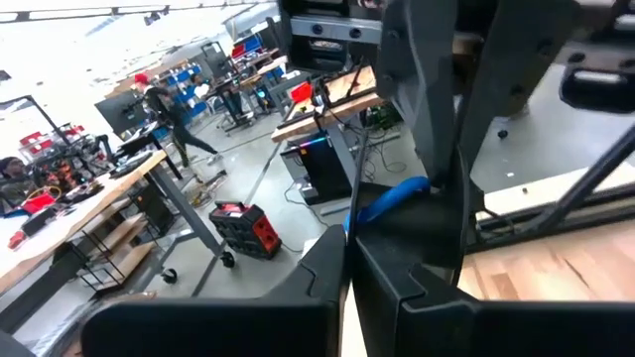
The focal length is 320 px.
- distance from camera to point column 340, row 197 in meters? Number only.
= 2.60
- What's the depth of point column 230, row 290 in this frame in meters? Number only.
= 2.19
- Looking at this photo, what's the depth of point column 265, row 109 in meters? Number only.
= 6.11
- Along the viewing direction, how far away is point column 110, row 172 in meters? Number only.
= 1.93
